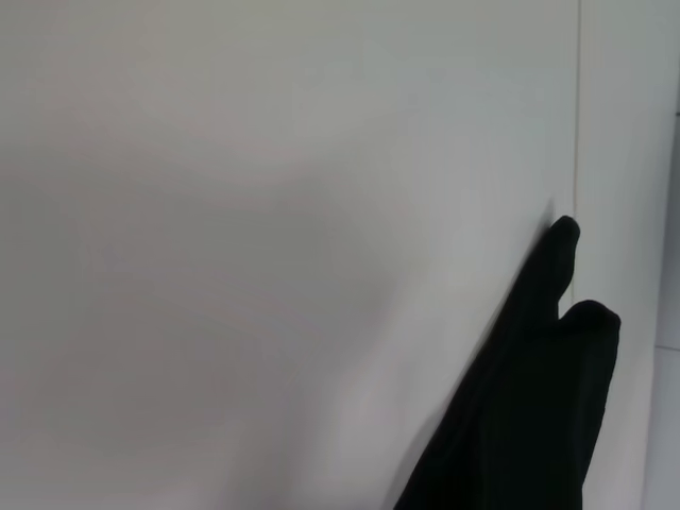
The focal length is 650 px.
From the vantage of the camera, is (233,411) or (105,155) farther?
(233,411)

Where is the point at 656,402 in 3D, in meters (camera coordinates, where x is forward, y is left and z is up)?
(1.038, -0.513, -0.227)

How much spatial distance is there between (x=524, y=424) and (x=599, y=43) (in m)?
0.25

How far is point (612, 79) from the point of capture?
43.8 cm

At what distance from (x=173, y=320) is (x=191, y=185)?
2.2 cm

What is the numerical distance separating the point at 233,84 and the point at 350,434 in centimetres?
9.4

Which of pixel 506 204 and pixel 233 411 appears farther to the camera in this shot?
pixel 506 204

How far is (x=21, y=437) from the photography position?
0.272 feet

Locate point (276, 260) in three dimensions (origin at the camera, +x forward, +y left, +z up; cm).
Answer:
(12.8, 1.1, 0.0)

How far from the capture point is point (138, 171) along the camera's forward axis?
3.73 inches

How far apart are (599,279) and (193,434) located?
1.414 ft

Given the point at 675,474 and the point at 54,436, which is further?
the point at 675,474

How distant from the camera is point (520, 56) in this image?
25.5 cm

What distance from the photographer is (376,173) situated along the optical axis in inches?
6.34

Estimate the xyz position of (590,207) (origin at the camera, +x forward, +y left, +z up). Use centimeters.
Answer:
(41.9, -16.5, 3.3)

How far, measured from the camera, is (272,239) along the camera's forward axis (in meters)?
0.12

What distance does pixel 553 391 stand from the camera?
10.72 inches

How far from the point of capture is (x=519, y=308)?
278 millimetres

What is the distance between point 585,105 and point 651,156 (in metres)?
0.35

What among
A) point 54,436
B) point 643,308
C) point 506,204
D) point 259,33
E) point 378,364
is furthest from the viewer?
point 643,308

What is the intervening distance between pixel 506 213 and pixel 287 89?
0.530ft

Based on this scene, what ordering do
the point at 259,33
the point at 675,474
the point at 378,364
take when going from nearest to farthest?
the point at 259,33
the point at 378,364
the point at 675,474

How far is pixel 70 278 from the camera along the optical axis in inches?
3.41
